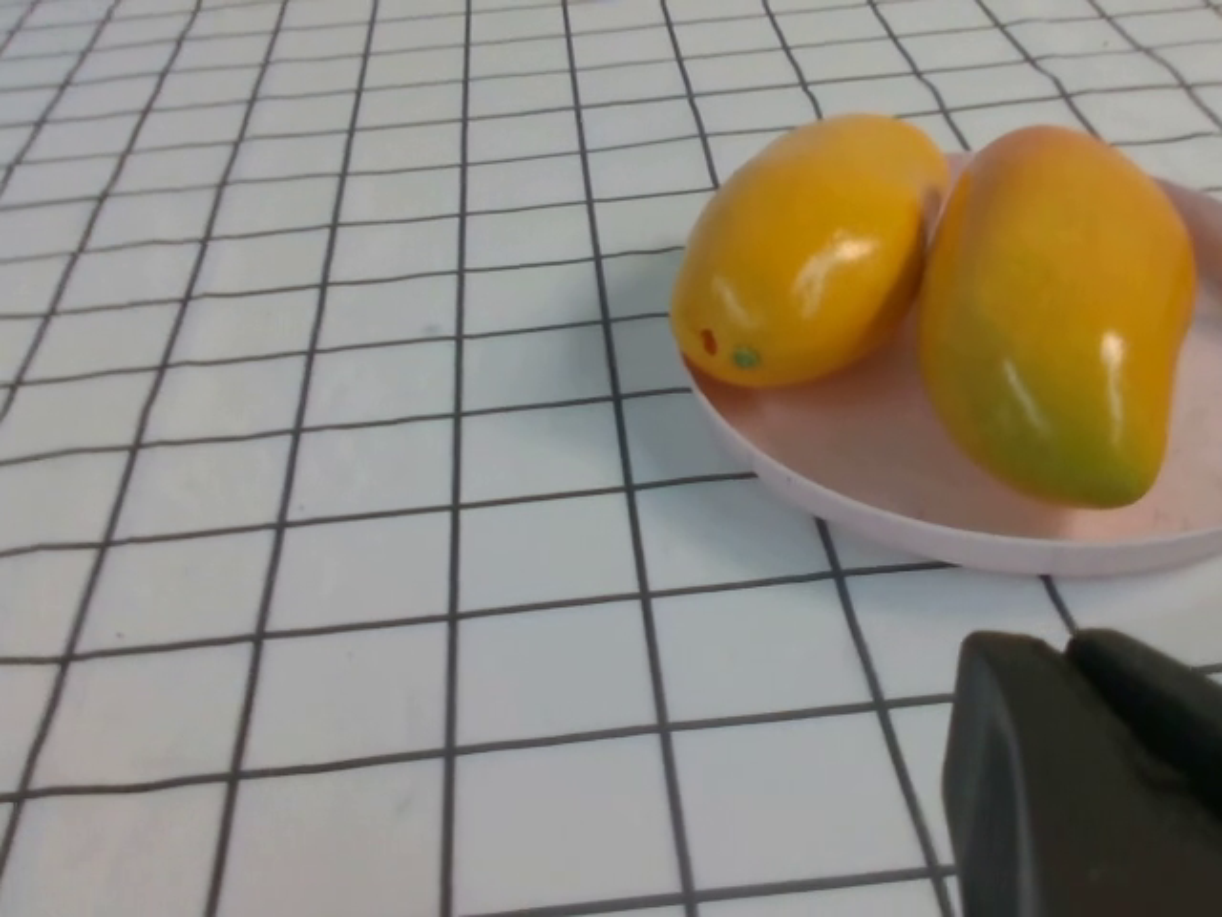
Prompt: Which side should I shove the pink plate located at 850,447 from, right or left, so it slides out of the frame across the closer side edge? Answer in JSON.
Response: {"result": "left"}

Prompt: For the quickest grab of the fruit located at 799,276, should the gripper parked at the left or right edge of the picture be used? Answer in JSON.
Response: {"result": "right"}

Prompt: If the camera panned right, would the pink plate located at 850,447's distance from the centre of the view grow? Answer in JSON.
Response: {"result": "no"}

